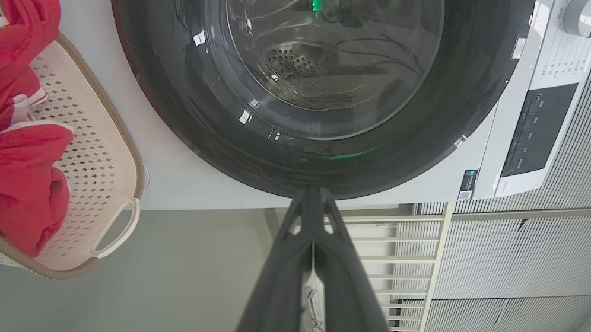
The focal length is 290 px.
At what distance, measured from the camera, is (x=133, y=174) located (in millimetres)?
516

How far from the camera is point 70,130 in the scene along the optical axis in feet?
1.423

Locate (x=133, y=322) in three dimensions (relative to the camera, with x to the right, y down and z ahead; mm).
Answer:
(-398, 386, 710)

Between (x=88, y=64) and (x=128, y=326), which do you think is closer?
(x=88, y=64)

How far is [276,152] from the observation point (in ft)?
1.658

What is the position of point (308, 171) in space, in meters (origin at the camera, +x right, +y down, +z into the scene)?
(0.023, 0.008, 0.509)

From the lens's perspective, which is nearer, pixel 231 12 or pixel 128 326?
pixel 231 12

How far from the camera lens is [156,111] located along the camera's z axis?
45.6cm

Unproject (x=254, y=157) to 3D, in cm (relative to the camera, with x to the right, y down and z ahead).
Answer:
(-7.0, -1.4, 50.1)

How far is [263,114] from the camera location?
48.8 cm

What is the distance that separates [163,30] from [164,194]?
285mm

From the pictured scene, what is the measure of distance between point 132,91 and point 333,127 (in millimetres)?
328

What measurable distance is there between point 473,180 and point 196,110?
1.783 feet

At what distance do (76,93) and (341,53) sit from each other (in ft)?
1.325

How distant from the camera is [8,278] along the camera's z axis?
42.9cm

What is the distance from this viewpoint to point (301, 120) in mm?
491

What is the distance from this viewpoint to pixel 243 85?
1.537 ft

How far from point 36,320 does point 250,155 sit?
44.6 cm

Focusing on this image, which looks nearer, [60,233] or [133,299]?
[60,233]

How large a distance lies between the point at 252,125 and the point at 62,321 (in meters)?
0.497

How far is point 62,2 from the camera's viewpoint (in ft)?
1.387
